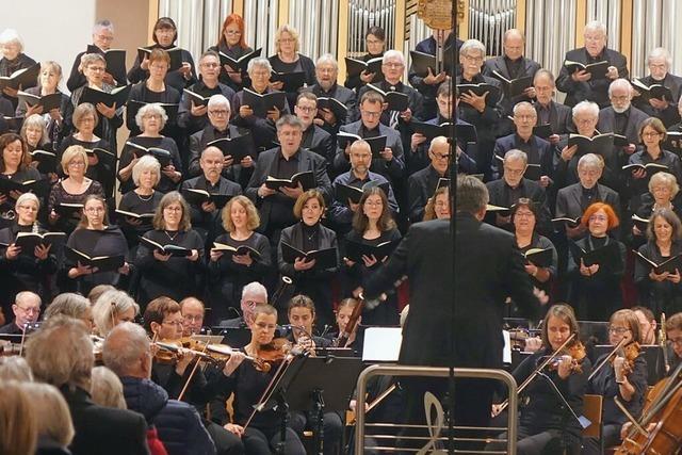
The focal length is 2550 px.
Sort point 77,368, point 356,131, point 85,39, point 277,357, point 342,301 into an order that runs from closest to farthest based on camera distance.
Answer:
point 77,368, point 277,357, point 342,301, point 356,131, point 85,39

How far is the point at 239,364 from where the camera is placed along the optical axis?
12.0 meters

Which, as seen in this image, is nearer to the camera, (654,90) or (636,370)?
(636,370)

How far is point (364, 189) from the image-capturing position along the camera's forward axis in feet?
50.4

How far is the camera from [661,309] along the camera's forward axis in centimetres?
1543

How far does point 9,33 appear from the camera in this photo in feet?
60.3

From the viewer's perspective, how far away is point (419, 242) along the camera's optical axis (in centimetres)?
903

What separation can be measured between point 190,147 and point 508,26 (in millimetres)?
6413

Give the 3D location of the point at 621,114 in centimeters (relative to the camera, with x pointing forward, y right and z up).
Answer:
(1772, 195, 78)

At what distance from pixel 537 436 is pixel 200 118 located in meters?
5.80

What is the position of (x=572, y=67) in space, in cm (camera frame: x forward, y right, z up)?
(1849, 168, 116)

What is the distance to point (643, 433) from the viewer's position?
10202mm

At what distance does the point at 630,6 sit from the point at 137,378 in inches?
573

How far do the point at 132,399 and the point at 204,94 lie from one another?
9403mm

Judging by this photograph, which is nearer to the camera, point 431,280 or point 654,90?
point 431,280

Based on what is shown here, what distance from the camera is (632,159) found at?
1693cm

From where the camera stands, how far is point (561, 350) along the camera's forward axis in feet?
40.2

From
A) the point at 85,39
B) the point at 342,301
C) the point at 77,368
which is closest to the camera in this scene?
the point at 77,368

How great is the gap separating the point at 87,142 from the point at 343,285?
2.20 metres

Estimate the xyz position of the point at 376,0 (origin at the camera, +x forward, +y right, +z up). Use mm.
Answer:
(23017, 322, 2045)

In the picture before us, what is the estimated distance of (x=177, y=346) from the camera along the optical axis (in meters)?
11.5

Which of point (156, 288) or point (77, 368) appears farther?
point (156, 288)

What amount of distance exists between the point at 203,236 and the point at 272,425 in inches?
133
